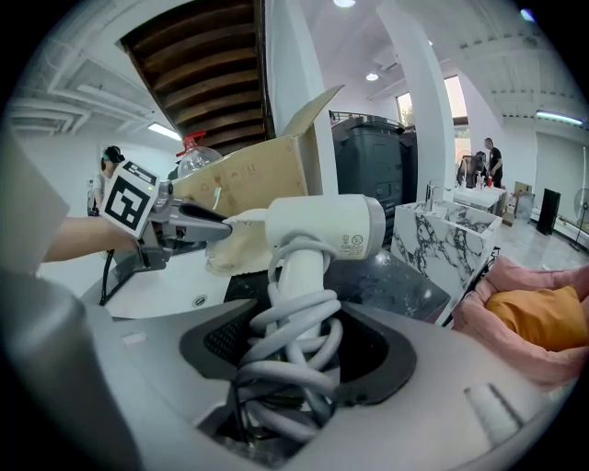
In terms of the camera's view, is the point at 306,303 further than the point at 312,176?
No

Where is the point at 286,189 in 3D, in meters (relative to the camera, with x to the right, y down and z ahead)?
(-0.035, -0.159, 0.486)

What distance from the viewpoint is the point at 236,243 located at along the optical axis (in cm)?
23.1

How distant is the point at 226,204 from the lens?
46.8 centimetres

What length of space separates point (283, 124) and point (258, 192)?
4.353ft

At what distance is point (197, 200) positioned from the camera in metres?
0.438

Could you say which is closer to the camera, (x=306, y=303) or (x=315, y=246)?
(x=306, y=303)

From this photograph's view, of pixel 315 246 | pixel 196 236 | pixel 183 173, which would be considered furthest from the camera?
pixel 183 173

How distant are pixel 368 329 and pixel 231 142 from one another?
2.664 meters

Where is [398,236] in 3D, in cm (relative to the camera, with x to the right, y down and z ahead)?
(54.9, 2.0, 64.5)

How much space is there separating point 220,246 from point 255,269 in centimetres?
7.4

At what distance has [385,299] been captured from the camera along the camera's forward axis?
5.64 inches

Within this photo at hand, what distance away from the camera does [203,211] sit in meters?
0.226

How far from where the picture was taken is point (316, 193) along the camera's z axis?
0.832 m

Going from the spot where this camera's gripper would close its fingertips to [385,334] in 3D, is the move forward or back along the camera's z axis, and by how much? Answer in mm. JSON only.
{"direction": "back", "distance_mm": 51}

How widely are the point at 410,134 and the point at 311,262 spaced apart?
1.411 metres

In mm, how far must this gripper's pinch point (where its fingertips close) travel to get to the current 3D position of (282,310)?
22

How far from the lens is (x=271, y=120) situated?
6.064 feet

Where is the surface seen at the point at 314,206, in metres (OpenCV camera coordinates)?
(0.017, -0.025, 0.127)

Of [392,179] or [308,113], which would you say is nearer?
[308,113]

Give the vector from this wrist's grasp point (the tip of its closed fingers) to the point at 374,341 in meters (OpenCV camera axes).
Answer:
(0.051, 0.008, -0.046)

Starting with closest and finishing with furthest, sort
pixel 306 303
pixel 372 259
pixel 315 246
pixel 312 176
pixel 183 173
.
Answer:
pixel 306 303
pixel 315 246
pixel 372 259
pixel 183 173
pixel 312 176

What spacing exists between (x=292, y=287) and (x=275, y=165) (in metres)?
0.433

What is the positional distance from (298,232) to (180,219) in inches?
6.55

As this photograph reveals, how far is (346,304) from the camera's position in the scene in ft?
0.311

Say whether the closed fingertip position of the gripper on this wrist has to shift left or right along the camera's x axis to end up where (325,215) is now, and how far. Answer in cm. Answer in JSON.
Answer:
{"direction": "right", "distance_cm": 3.3}

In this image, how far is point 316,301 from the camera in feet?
0.291
